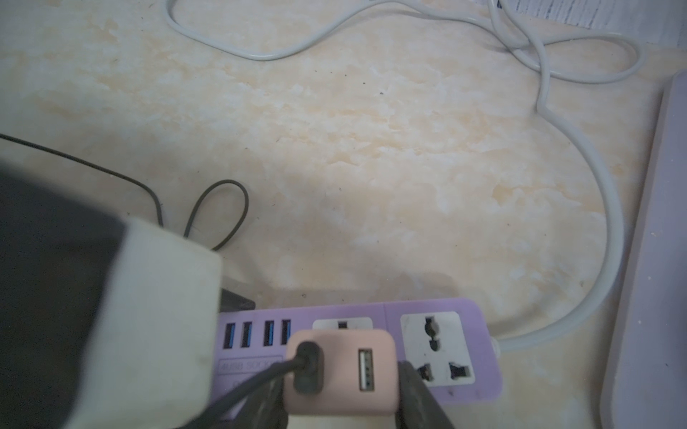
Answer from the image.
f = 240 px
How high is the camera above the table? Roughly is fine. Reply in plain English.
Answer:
The camera is at 17 centimetres.
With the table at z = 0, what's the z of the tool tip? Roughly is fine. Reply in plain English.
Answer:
The tips are 6 centimetres up.
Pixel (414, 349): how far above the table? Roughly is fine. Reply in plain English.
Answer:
It's 4 centimetres up.
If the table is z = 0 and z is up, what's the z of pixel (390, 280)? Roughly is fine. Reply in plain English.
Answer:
It's 0 centimetres up.
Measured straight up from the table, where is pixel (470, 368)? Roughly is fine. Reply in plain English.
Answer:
It's 4 centimetres up.
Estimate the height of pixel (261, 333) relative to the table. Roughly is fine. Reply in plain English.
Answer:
Its height is 3 centimetres.
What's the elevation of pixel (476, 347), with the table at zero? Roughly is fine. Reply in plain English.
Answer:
It's 4 centimetres up.
